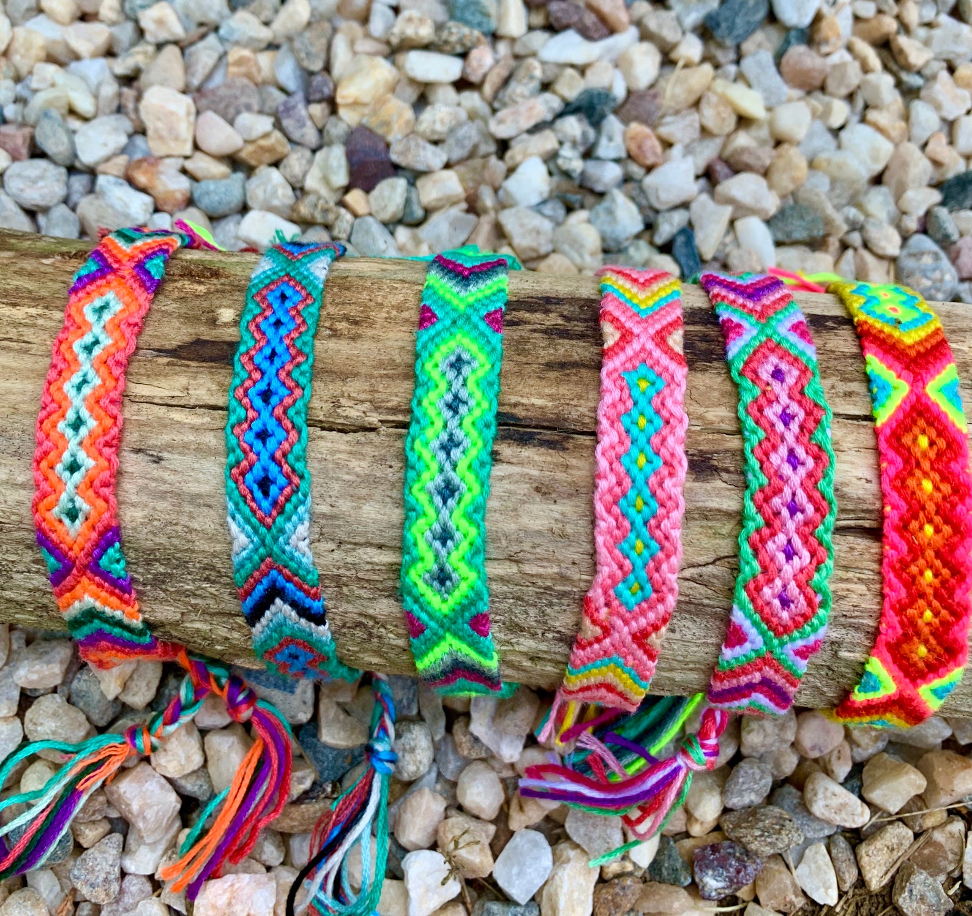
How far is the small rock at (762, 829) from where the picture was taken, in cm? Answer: Around 23 cm.
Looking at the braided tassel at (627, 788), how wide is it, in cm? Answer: About 2 cm, judging by the image.
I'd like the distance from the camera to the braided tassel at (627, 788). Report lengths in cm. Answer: The braided tassel at (627, 788) sits about 22 cm away.
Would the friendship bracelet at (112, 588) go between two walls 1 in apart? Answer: Yep.
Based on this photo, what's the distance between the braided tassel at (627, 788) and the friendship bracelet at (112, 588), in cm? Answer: 10 cm
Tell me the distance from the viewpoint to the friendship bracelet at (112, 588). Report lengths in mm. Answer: 197 mm, roughly.
